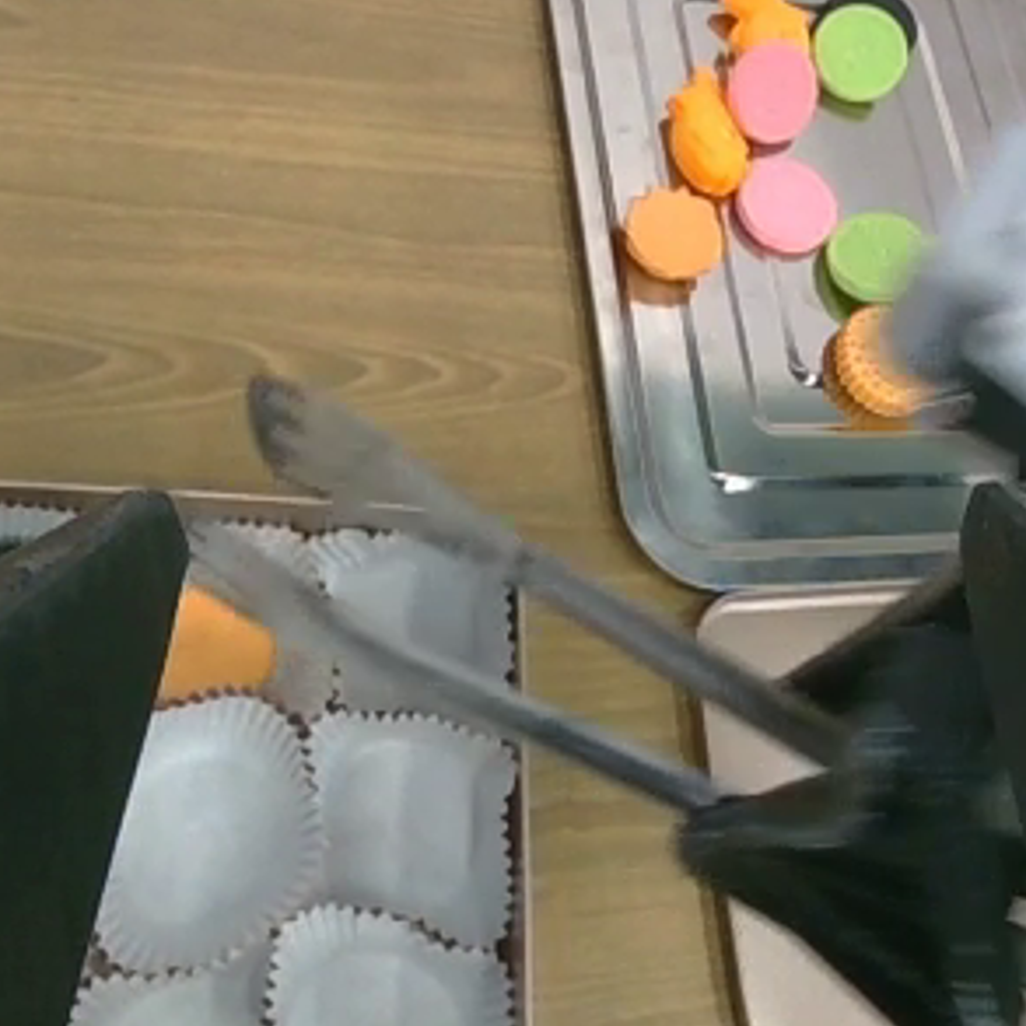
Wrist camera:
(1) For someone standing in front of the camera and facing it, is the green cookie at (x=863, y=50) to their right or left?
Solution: Left
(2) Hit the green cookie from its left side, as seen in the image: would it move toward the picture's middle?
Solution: No
